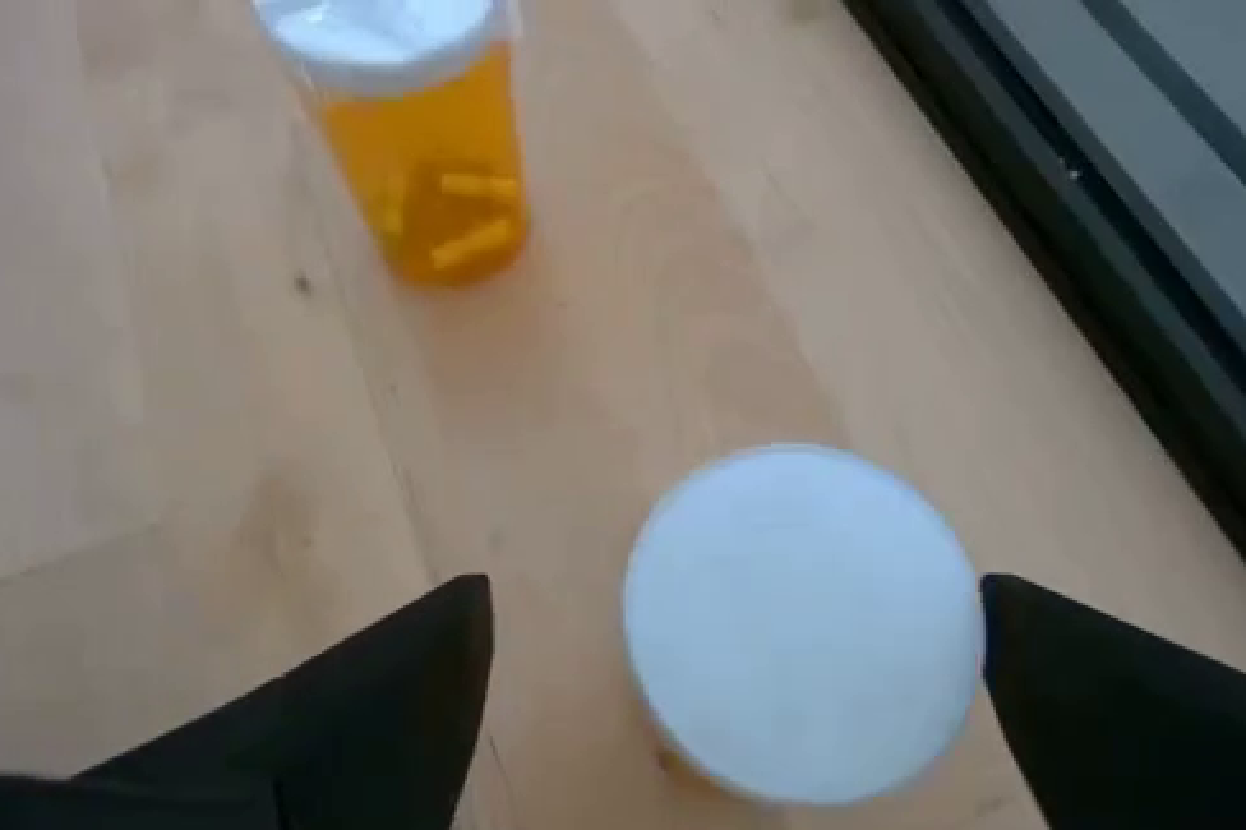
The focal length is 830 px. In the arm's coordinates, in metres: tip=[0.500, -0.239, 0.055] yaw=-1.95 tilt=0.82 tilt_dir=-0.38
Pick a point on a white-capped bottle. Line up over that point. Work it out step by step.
White-capped bottle: pixel (800, 621)
Where the gripper would land: (731, 603)
Error right in the picture ≈ 0.007 m
Error up in the picture ≈ -0.005 m
Picture right, in the arm's axes = (cos(yaw), sin(yaw)) = (cos(-1.95), sin(-1.95)) = (-0.370, -0.929)
Picture up, in the arm's axes = (-sin(yaw), cos(yaw)) = (0.929, -0.370)
Move = error right · picture right + error up · picture up = 0.007 · (-0.370, -0.929) + (-0.005) · (0.929, -0.370) = (-0.007, -0.005) m
Target = tip + move = (0.500, -0.239) + (-0.007, -0.005) = (0.493, -0.244) m
Distance to move = √((-0.007)² + (-0.005)²) = 0.009 m
Lined up to begin with (within 0.02 m)? 0.009 < 0.02, so yes
